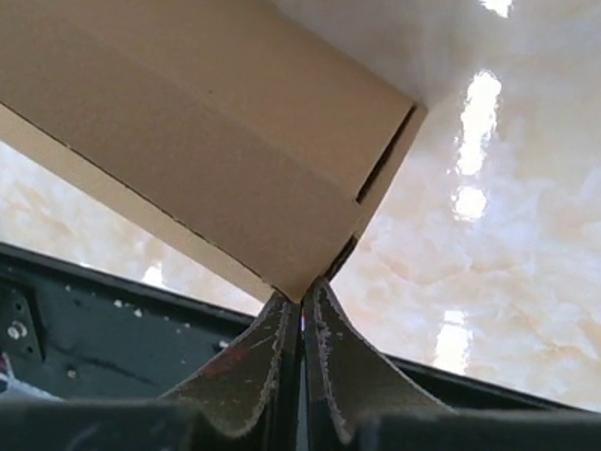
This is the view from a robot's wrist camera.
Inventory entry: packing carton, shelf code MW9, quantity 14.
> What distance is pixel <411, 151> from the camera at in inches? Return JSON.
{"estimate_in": 10.5}
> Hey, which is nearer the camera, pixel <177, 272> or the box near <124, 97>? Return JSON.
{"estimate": "box near <124, 97>"}
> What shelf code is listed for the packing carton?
The shelf code listed is MW9.
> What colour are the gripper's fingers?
The gripper's fingers are black.
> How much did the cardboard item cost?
Can't tell from the photo.
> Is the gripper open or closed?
Closed, or nearly so.
